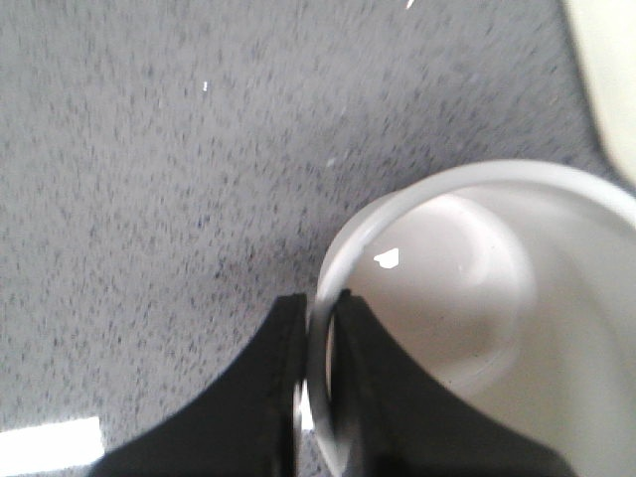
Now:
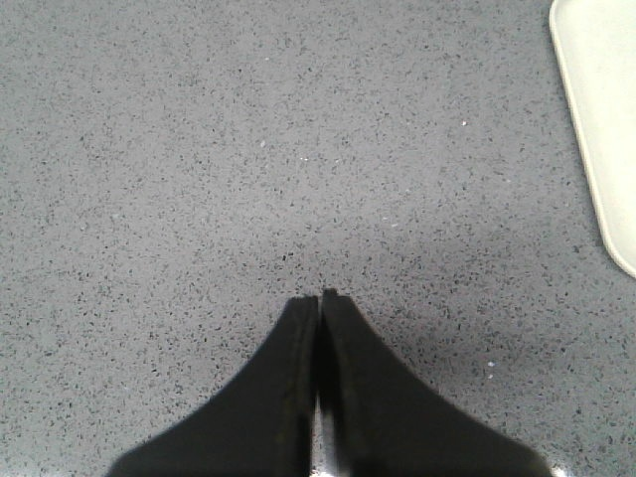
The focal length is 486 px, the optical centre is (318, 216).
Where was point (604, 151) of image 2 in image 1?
[596, 21]
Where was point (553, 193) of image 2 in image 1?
[530, 90]
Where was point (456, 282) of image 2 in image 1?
hidden
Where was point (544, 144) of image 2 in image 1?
[515, 23]
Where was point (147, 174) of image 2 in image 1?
[14, 138]
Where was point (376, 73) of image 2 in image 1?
out of view
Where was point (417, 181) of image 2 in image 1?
[354, 99]
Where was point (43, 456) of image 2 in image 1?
out of view
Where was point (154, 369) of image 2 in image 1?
[66, 380]
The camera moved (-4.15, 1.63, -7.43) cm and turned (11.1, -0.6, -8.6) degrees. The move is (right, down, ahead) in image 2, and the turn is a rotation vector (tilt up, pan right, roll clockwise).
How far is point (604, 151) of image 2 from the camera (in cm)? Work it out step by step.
Same point in image 1: (596, 21)
Lens distortion: small
Corrected for the turn = (596, 21) rotated by (-11.1, 0.6, 8.6) degrees = (607, 164)
Parallax in y = 164 - 151 = 13 px
Pixels from centre = 164 - 216 = -52 px
Depth = (focal length * move down - pixels from centre * move ahead) / parallax = (486 * 1.63 - (-52) * (-7.43)) / 13 = (792.18 - 386.36) / 13 = 405.82 / 13 = 31.2 cm
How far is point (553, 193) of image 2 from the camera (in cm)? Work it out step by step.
Same point in image 1: (530, 90)
Lens distortion: small
Corrected for the turn = (530, 90) rotated by (-11.1, 0.6, 8.6) degrees = (540, 219)
Parallax in y = 219 - 193 = 26 px
Pixels from centre = 219 - 216 = 3 px
Depth = (focal length * move down - pixels from centre * move ahead) / parallax = (486 * 1.63 - 3 * (-7.43)) / 26 = (792.18 - (-22.29)) / 26 = 814.47 / 26 = 31.3 cm
